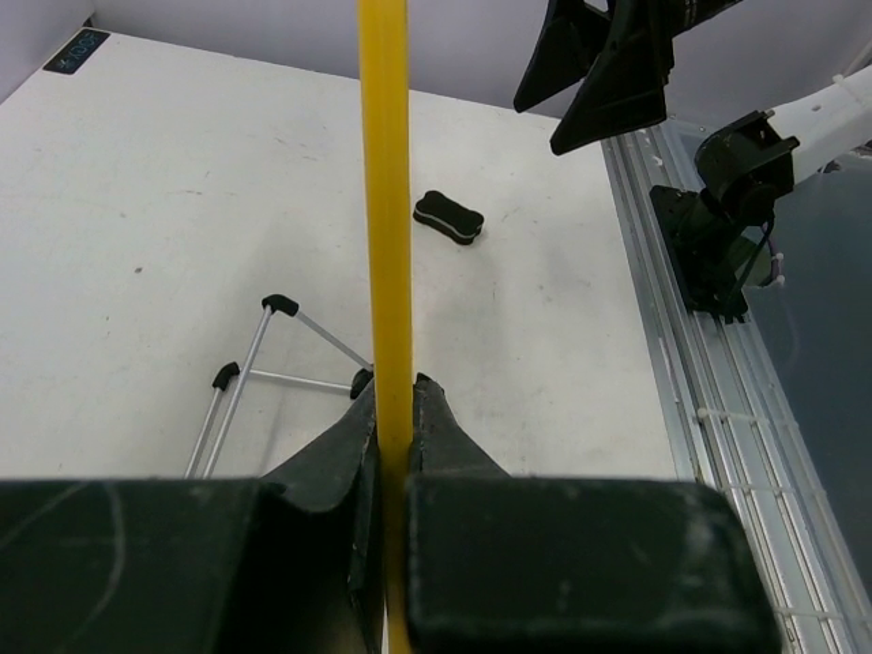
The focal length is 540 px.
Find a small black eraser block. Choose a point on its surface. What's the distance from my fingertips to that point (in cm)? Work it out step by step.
Where the fingertips would meet: at (406, 393), depth ≈ 14.9 cm
Small black eraser block: at (438, 211), depth ≈ 56.2 cm
Ahead = object depth - fingertip depth = 56.2 - 14.9 = 41.3 cm
Right of the fingertips ≈ 1.8 cm
Down from the fingertips ≈ -14.4 cm
Distance = sqrt(ahead^2 + right^2 + down^2) = sqrt(41.3^2 + 1.8^2 + (-14.4)^2) = 43.8 cm
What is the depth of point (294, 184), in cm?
57.4
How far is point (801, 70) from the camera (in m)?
0.75
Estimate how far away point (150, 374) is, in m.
0.41
